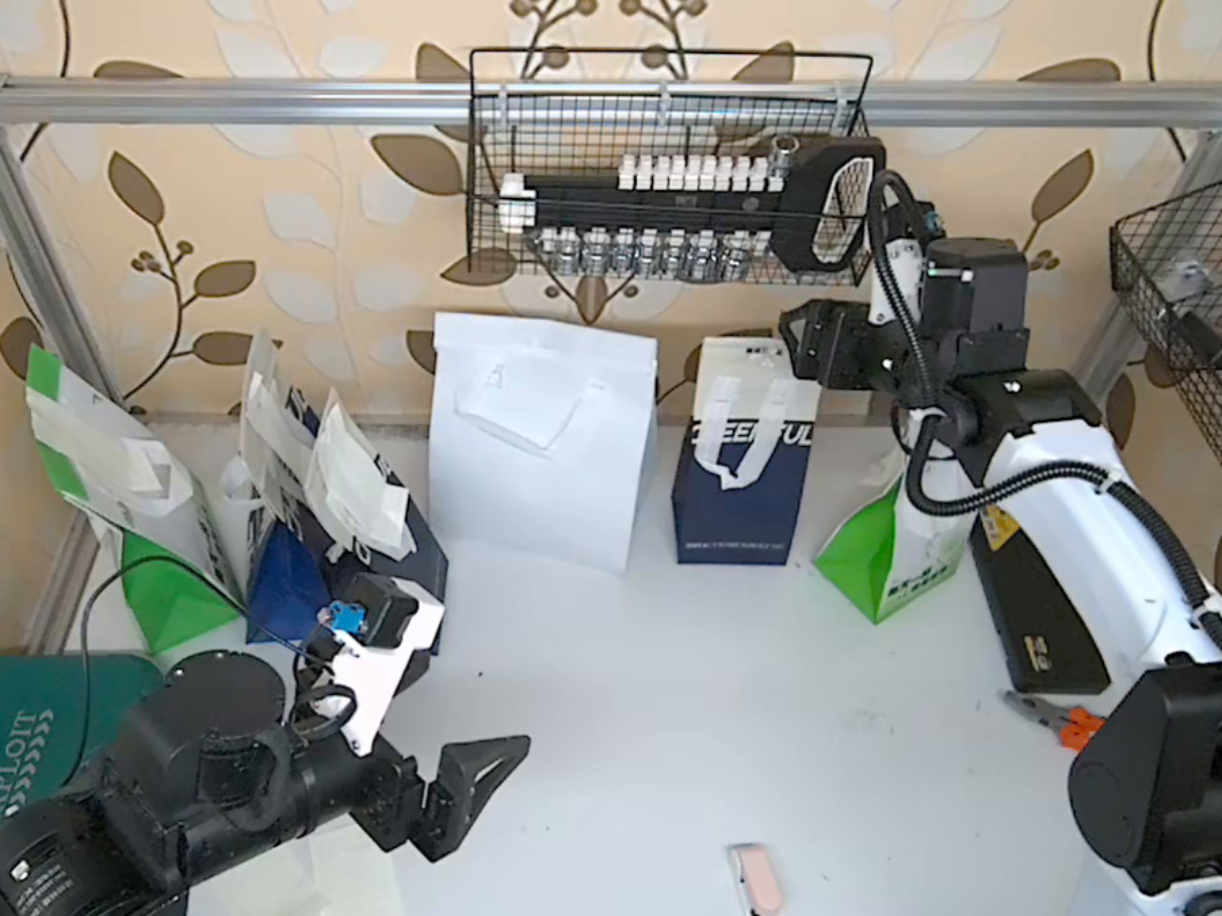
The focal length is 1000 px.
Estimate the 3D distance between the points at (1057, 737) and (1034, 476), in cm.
47.9
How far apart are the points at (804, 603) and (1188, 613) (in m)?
0.55
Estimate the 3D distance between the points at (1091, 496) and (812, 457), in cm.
42.4
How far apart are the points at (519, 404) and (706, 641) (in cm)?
32.2
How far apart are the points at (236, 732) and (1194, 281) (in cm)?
88.9
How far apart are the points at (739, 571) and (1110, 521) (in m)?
0.53
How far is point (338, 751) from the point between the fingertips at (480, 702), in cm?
11.8
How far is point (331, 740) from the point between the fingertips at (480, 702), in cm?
11.9
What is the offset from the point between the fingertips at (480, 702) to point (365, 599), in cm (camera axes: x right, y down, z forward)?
-5.5, -7.4, -11.0
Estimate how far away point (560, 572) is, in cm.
109.2
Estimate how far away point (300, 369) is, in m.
1.20
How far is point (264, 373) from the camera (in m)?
0.94
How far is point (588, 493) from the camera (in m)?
1.02
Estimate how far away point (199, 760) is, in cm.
44.5
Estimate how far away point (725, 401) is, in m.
0.97
